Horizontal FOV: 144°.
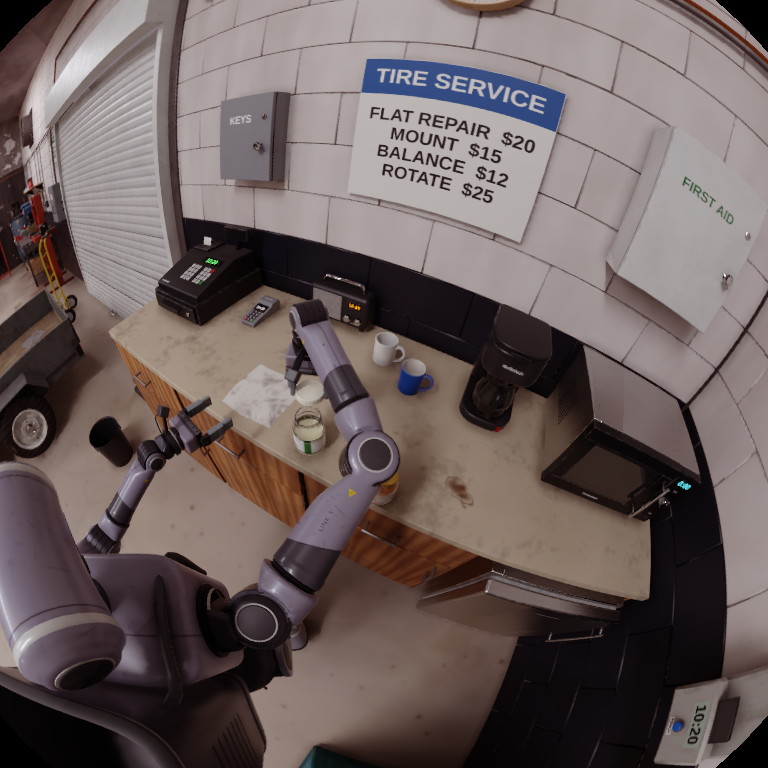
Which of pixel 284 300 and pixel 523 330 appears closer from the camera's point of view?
pixel 523 330

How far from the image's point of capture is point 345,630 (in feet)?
3.705

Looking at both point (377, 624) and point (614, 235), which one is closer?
point (614, 235)

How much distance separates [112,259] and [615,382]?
3612 millimetres

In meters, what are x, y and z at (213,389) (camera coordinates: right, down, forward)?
(-0.552, 0.018, 0.886)

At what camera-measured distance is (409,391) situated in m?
0.976

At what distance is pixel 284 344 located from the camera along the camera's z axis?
3.547 feet

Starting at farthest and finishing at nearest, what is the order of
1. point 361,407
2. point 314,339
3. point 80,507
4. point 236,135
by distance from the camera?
point 80,507 → point 236,135 → point 314,339 → point 361,407

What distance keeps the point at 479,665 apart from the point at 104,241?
421.2cm

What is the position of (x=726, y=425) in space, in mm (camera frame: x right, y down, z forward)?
(1136, 138, 543)

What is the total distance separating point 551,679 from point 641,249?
157.2cm

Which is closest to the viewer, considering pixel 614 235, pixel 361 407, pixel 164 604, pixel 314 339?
pixel 164 604

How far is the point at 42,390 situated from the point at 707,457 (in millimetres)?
3753

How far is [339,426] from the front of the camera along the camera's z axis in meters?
0.485

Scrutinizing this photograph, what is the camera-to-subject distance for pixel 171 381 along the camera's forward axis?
87.5cm

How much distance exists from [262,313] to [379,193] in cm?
64.5

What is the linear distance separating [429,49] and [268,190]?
82.6cm

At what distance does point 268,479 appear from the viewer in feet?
3.266

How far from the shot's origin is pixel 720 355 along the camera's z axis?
0.616 m

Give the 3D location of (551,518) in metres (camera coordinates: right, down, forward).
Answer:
(0.488, 0.392, 0.740)

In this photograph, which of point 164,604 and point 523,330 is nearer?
point 164,604

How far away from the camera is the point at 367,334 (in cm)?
119.0

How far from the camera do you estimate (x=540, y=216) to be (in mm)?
725
